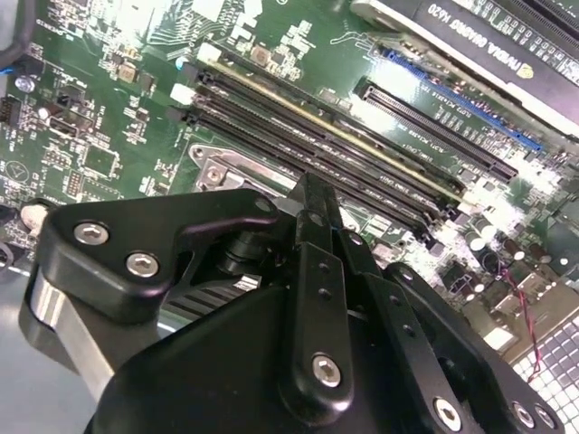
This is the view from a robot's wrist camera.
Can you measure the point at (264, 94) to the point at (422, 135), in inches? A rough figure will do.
3 inches
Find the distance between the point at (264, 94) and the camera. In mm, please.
173 millimetres
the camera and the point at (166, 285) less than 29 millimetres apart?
No
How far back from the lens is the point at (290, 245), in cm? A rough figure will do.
11 centimetres
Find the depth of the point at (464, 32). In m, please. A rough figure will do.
0.10 metres
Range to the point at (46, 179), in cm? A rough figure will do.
20 centimetres
